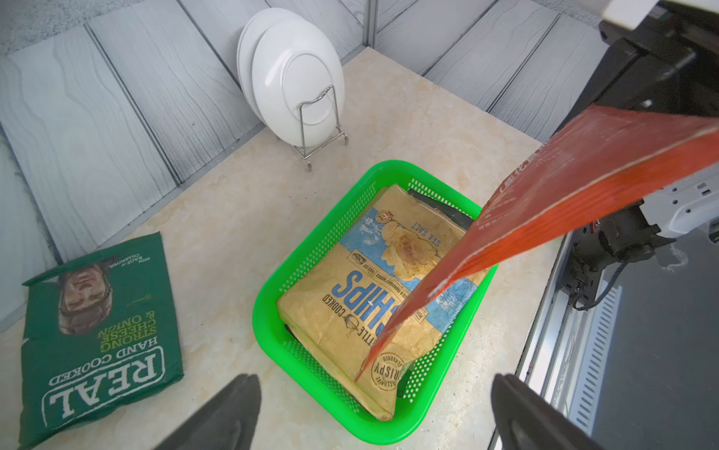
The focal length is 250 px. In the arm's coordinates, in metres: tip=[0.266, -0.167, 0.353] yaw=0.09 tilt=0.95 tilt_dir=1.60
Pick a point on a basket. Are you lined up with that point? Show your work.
Basket: at (273, 295)
Spot straight below the gripper: (352, 376)
Offset right in the image ≈ -0.114 m
Offset up in the image ≈ 0.096 m
Image right, in the arm's axes = (cos(yaw), sin(yaw)) = (cos(0.09), sin(0.09)) = (0.996, 0.090)
Image up, in the arm's axes = (-sin(yaw), cos(yaw)) = (-0.090, 0.996)
Move = offset right * image right + offset up * image up = -0.114 * (0.996, 0.090) + 0.096 * (-0.090, 0.996) = (-0.122, 0.085) m
New position = tip + move = (0.266, -0.167) + (-0.122, 0.085) = (0.144, -0.082) m
Length of the move = sqrt((-0.122)^2 + 0.085^2) = 0.149 m
Lined up (within 0.02 m)? 0.149 >= 0.02, so no
